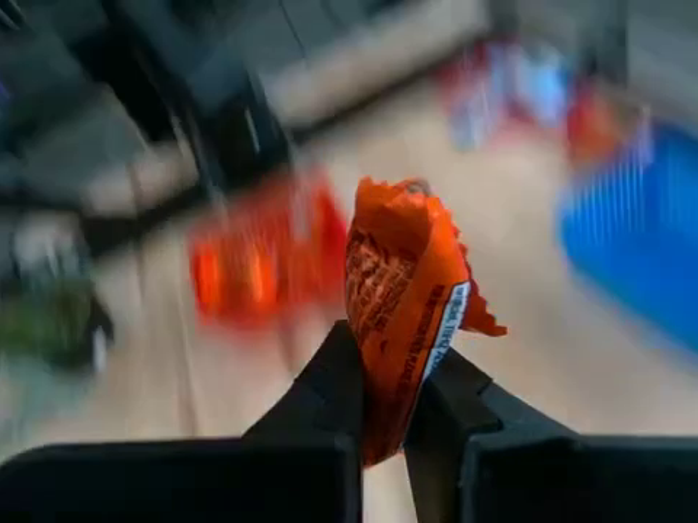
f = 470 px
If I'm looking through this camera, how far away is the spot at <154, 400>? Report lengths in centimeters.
It's roughly 44.2 centimetres from the lens.
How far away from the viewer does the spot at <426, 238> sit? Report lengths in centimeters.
Estimated at 7.1 centimetres.
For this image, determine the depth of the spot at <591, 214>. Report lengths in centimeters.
Estimated at 35.9 centimetres.
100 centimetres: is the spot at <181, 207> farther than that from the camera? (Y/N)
N.
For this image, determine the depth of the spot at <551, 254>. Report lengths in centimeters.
40.9 centimetres, roughly.
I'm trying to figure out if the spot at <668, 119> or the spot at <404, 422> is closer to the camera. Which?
The spot at <404, 422> is closer.
